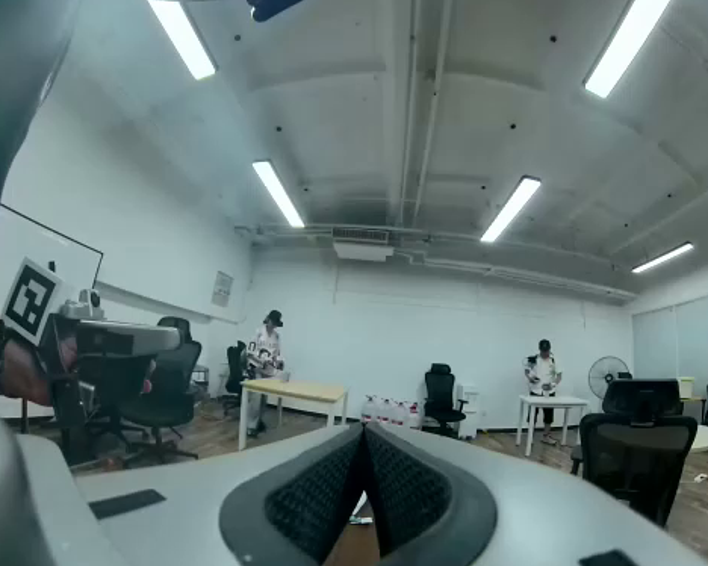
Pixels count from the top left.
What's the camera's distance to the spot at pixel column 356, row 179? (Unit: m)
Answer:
3.145 metres.
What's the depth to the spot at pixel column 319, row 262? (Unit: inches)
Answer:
171.4 inches.
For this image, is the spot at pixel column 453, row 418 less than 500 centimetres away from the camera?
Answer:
Yes.
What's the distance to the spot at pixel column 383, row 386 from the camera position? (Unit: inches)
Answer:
138.5 inches.
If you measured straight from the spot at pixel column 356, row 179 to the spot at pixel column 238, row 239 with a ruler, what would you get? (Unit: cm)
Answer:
242.6 centimetres.
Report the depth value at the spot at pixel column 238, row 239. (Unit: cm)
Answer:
404.0 centimetres.
